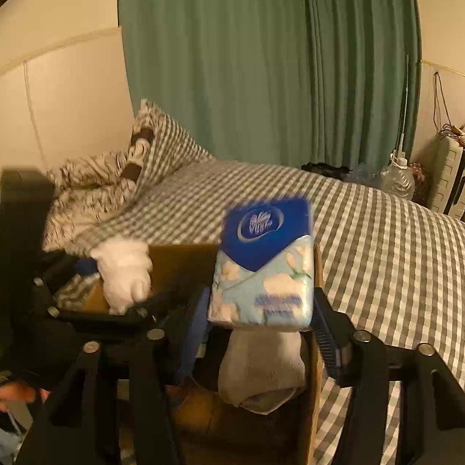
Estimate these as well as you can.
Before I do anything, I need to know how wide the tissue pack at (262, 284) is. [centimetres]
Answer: 4.9 cm
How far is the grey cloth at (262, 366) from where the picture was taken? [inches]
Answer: 4.7 in
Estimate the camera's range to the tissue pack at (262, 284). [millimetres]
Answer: 104 mm
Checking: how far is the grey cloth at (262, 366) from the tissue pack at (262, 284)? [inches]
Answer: 2.3 in
